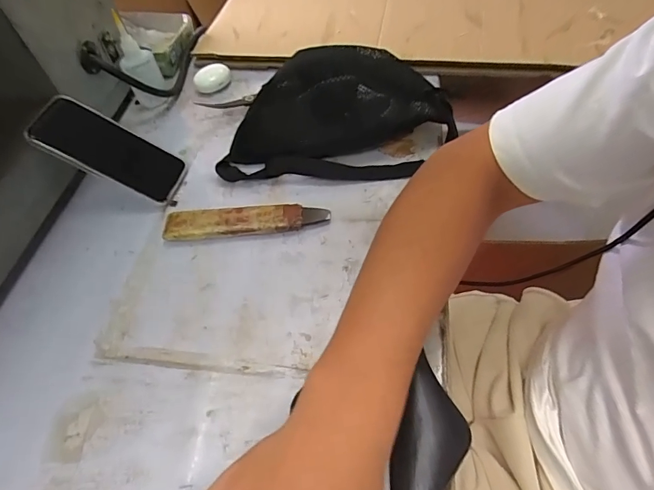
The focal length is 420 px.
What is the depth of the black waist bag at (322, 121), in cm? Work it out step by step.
Edges: (233, 137), (457, 136)
True span across the line of sight ≈ 27.4 cm
Apparent span = √((457 - 233)² + (137 - 136)²) = 224 px
Distance from the camera = focal length · true span / apparent span = 420 · 27.4 / 224 = 51.4 cm
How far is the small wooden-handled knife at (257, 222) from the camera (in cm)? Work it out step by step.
Edges: (164, 227), (331, 214)
True span across the line of sight ≈ 19.4 cm
Apparent span = √((331 - 164)² + (227 - 214)²) = 168 px
Distance from the camera = focal length · true span / apparent span = 420 · 19.4 / 168 = 48.5 cm
